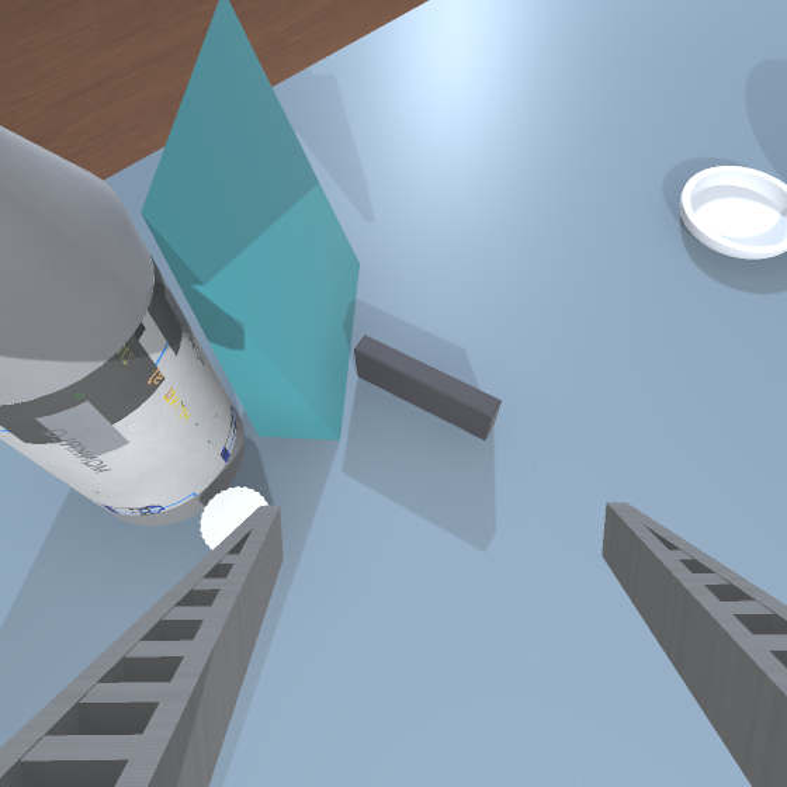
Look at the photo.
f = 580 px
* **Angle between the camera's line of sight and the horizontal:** 61°
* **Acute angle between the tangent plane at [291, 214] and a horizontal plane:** 75°
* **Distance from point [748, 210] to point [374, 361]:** 22.6 cm
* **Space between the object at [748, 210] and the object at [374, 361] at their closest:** 15.3 cm
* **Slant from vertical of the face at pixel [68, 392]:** 1°
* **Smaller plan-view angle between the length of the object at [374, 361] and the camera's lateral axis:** 30°
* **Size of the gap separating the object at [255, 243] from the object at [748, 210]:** 17.2 cm
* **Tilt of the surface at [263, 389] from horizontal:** 90°
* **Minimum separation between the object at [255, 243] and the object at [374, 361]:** 0.5 cm
